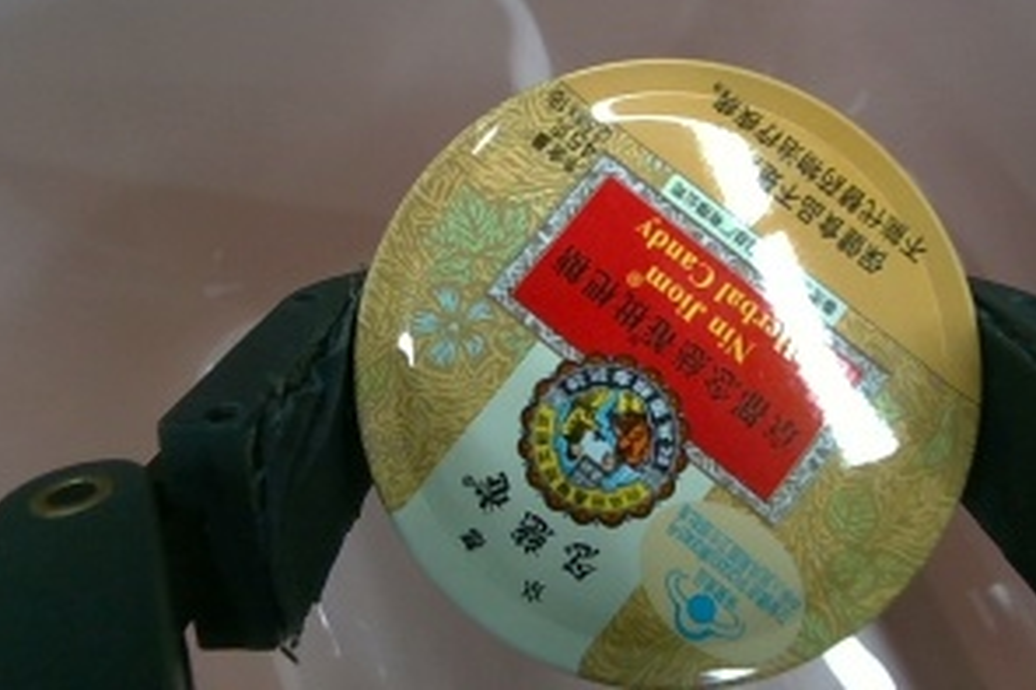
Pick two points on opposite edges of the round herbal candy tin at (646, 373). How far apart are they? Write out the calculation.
Actual size: about 6.5 cm
Edges: (358, 373), (978, 373)
Size in pixels = 978 - 358 = 620 px
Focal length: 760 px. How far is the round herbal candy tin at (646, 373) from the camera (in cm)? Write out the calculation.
Distance from the camera = focal length * actual size / size in pixels = 760 * 6.5 / 620 = 8.0 cm
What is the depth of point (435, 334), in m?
0.078
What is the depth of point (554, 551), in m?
0.076
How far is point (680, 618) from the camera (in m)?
0.076
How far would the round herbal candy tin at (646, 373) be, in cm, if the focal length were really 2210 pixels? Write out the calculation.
Distance from the camera = focal length * actual size / size in pixels = 2210 * 6.5 / 620 = 23.2 cm
